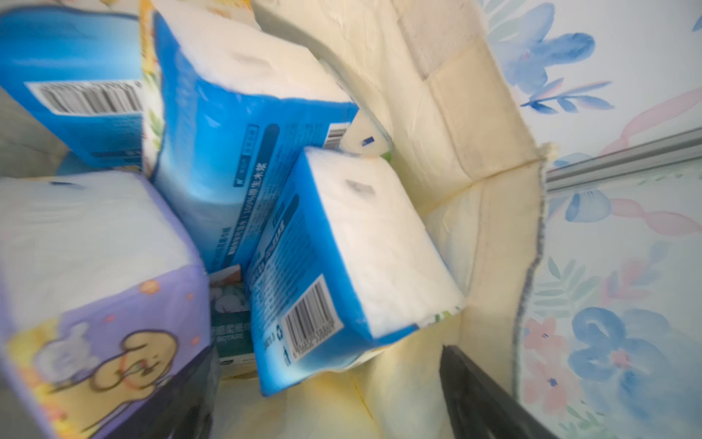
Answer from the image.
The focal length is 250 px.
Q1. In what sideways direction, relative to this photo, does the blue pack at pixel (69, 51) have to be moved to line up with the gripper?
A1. right

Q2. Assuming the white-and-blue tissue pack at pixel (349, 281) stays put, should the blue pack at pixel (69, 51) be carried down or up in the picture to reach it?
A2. down

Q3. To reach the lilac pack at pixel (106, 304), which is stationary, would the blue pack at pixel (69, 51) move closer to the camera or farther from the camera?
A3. closer

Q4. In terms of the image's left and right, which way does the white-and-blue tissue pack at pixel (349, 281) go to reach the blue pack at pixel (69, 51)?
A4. left

